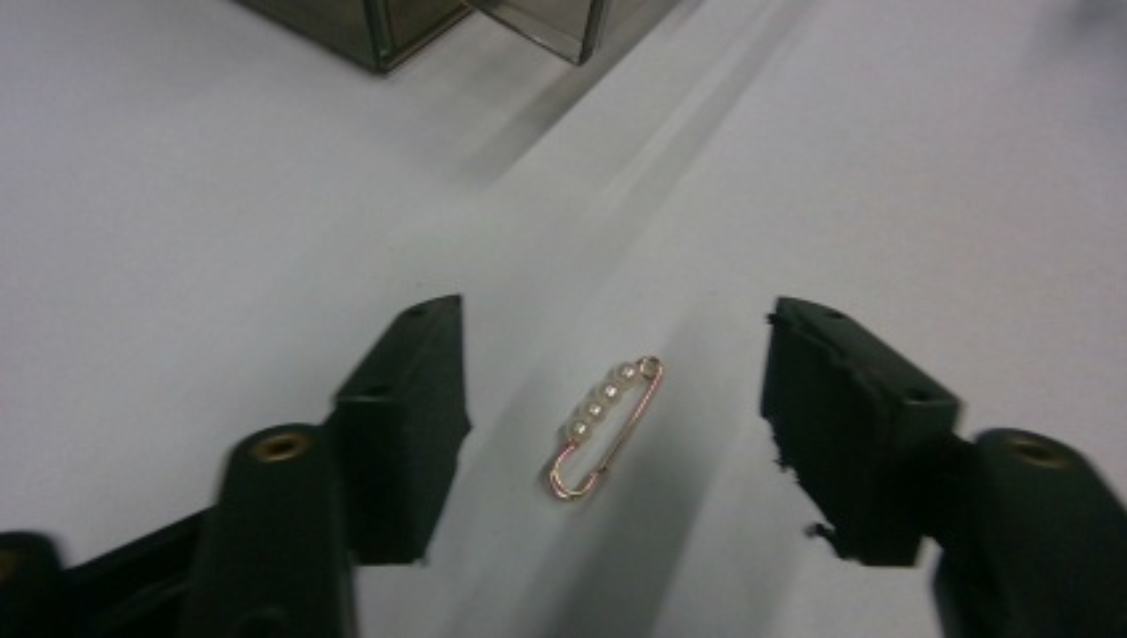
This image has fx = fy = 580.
Q: Width of the pearl-beaded safety pin please.
A: approx. 1.1 centimeters
Q: Depth estimate for the pearl-beaded safety pin, please.
A: approx. 13.4 centimeters
